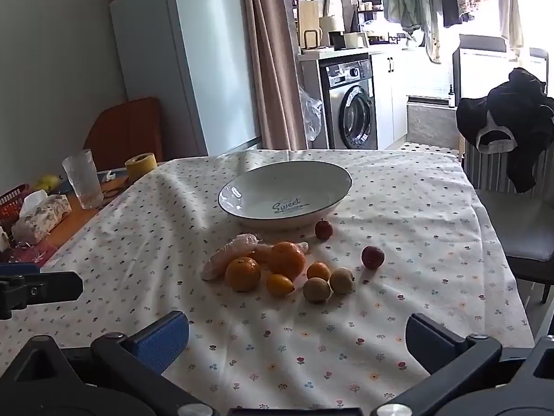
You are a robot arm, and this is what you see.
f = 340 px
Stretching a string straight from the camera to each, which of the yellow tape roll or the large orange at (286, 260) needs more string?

the yellow tape roll

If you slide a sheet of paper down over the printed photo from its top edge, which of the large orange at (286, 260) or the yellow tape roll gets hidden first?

the yellow tape roll

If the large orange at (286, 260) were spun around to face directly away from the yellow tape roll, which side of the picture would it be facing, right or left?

right

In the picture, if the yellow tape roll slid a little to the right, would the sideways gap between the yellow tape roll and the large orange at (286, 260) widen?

no

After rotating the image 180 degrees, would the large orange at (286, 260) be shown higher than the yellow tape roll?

yes

